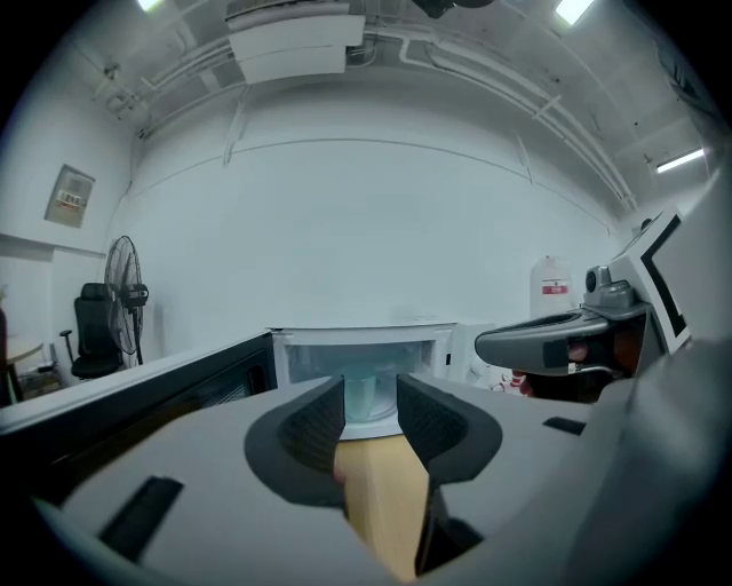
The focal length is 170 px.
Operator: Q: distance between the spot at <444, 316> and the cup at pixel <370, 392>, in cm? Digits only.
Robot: 80.3
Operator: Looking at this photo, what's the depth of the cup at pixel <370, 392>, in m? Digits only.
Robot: 0.307
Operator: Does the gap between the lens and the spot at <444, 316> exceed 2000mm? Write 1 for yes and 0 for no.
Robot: 0
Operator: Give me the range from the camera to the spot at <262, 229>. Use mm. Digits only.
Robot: 890
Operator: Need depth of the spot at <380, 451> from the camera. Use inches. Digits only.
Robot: 10.4
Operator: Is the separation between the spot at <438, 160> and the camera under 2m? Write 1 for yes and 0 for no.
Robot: 1
